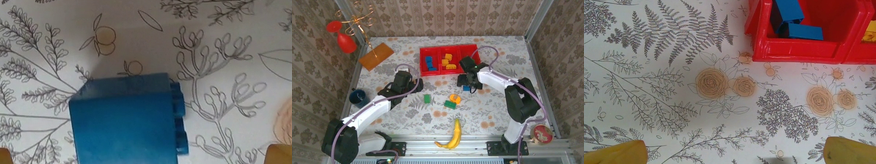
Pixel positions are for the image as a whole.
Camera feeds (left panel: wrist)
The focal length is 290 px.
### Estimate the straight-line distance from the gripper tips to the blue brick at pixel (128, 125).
Roughly 1.5 cm

